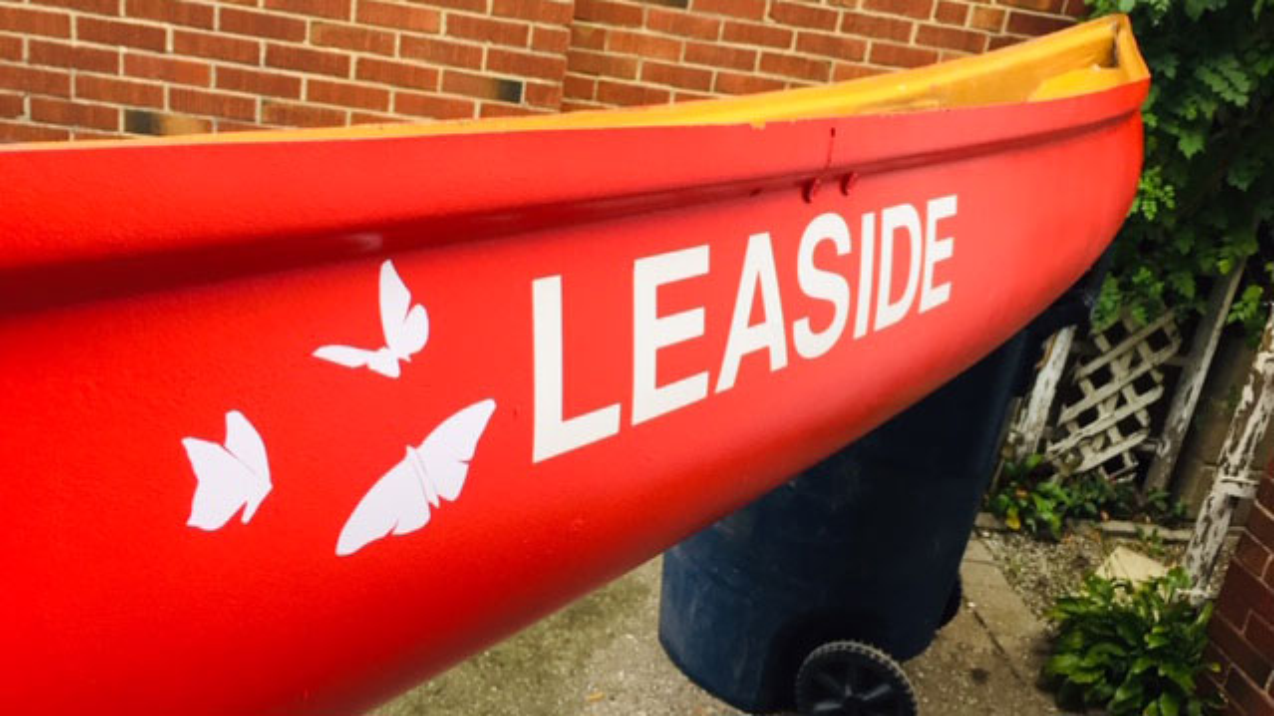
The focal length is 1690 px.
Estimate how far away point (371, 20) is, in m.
3.68
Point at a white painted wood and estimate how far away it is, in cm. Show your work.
Location: (1193, 379)
Edges: (1153, 489), (1239, 266)
Apparent size = √((1239 - 1153)² + (489 - 266)²) = 239 px
Physical size ≈ 59.5 cm
Depth = focal length × physical size / apparent size = 1690 × 59.5 / 239 = 420.7 cm
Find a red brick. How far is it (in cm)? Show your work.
Location: (72, 56)
Edges: (26, 50), (118, 62)
Apparent size = √((118 - 26)² + (62 - 50)²) = 93 px
Physical size ≈ 20.0 cm
Depth = focal length × physical size / apparent size = 1690 × 20.0 / 93 = 363.4 cm
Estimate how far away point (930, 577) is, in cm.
328.5
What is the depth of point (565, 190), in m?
2.15
